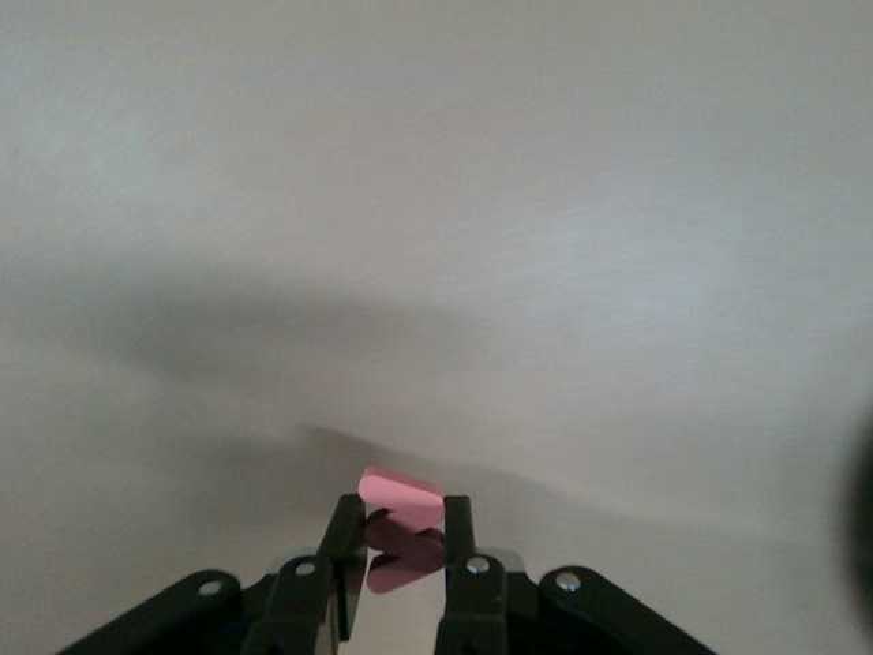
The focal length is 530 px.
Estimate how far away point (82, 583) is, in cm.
21.1
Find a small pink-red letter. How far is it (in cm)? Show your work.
Position in the image: (400, 489)
Edges: (402, 474), (402, 586)
Apparent size = 586 − 474 = 112 px
True size ≈ 3.3 cm
Distance from the camera = focal length × true size ÷ apparent size = 530 × 3.3 ÷ 112 = 15.6 cm
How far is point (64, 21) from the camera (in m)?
0.198
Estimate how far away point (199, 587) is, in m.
0.107
